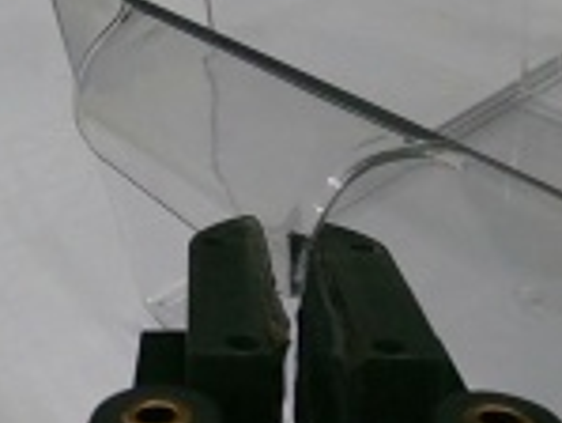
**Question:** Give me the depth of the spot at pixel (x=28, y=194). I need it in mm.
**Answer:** approx. 292 mm

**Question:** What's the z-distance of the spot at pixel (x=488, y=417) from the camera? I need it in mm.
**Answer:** approx. 73 mm

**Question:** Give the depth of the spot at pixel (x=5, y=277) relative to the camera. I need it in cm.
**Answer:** approx. 25.6 cm

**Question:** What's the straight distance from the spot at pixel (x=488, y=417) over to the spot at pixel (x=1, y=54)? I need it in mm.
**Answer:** approx. 366 mm

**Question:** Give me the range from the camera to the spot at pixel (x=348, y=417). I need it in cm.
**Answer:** approx. 7.7 cm

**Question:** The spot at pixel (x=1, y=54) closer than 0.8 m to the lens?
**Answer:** yes

